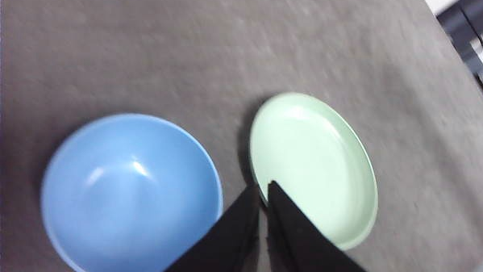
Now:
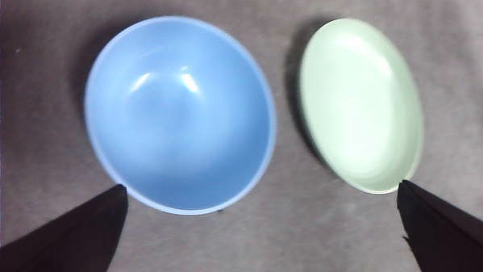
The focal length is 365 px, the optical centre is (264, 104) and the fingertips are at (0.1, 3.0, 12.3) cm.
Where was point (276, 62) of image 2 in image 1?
[228, 140]
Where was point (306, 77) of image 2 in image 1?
[255, 150]
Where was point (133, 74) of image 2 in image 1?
[87, 171]
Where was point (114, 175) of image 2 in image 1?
[73, 265]
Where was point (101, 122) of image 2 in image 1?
[58, 218]
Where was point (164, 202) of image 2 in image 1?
out of view
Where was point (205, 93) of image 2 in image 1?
[156, 178]
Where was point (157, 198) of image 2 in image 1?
out of view
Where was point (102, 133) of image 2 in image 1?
[60, 229]
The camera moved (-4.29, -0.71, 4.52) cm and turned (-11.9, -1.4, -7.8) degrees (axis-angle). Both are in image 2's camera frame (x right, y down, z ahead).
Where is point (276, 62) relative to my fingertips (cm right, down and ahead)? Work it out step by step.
In image 1: (228, 140)
Lens distortion: small
Without the rotation = (228, 140) rotated by (11.9, 1.4, 7.8) degrees = (238, 60)
Parallax in x = 238 − 276 = -38 px
Pixels from centre = 238 − 264 = -26 px
Depth = (focal length × move right − pixels from centre × move ahead) ÷ parallax = (365 × (-4.29) − (-26) × 4.52) ÷ (-38) = (-1565.85 − (-117.52)) ÷ (-38) = -1448.33 ÷ (-38) = 38.1 cm
Right of the camera = (x − centre x) × depth ÷ focal length = (276 − 264) × 38.1 ÷ 365 = 1.3 cm
Down from the camera = (y − centre y) × depth ÷ focal length = (62 − 104) × 38.1 ÷ 365 = -4.4 cm
From the fingertips = (right, down, depth) − fingertips = (1.3, -4.4, 38.1) − (0.1, 3.0, 12.3) = (1.2, -7.4, 25.8) cm
Is that point where the fingertips would close? no
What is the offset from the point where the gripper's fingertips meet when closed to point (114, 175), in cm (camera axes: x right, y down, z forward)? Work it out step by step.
In image 1: (73, 265)
Lens distortion: small
Without the rotation = (73, 265) rotated by (11.9, 1.4, 7.8) degrees = (81, 156)
Parallax in x = 81 − 114 = -33 px
Pixels from centre = 81 − 264 = -183 px
Depth = (focal length × move right − pixels from centre × move ahead) ÷ parallax = (365 × (-4.29) − (-183) × 4.52) ÷ (-33) = (-1565.85 − (-827.16)) ÷ (-33) = -738.69 ÷ (-33) = 22.4 cm
Right of the camera = (x − centre x) × depth ÷ focal length = (114 − 264) × 22.4 ÷ 365 = -9.2 cm
Down from the camera = (y − centre y) × depth ÷ focal length = (175 − 104) × 22.4 ÷ 365 = 4.4 cm
From the fingertips = (right, down, depth) − fingertips = (-9.2, 4.4, 22.4) − (0.1, 3.0, 12.3) = (-9.3, 1.4, 10.1) cm
Is that point where the fingertips would close? no
